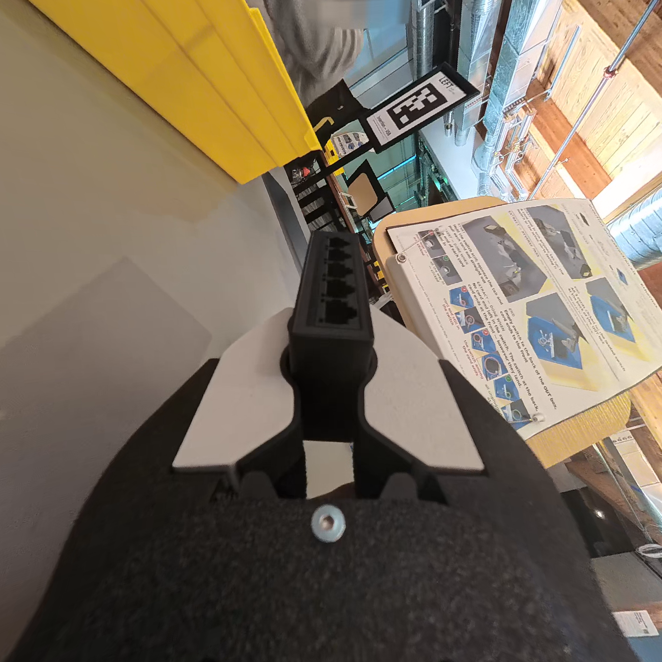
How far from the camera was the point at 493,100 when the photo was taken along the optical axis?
354.3 centimetres

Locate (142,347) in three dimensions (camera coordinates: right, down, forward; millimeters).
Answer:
(-88, 8, 129)

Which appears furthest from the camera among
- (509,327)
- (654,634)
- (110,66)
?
(654,634)

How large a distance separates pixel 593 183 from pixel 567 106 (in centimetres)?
99.6

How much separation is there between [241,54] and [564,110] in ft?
16.45

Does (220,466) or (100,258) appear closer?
(220,466)

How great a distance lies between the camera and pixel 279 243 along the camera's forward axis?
0.38 metres

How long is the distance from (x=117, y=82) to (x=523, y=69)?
176.20 inches

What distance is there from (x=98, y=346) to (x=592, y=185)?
15.749 ft

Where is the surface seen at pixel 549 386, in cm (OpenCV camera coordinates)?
(25.3, 6.5, 32.2)

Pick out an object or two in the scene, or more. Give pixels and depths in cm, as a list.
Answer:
- black five-port switch (331,290): 9.7 cm

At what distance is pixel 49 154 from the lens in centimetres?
12.7

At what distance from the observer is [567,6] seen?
2517 millimetres

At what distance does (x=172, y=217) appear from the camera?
0.625ft

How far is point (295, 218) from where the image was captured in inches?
20.74

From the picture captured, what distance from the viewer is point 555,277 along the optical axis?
1.235 ft

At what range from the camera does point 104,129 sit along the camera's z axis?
0.17 m

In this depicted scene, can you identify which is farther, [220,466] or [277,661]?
[220,466]
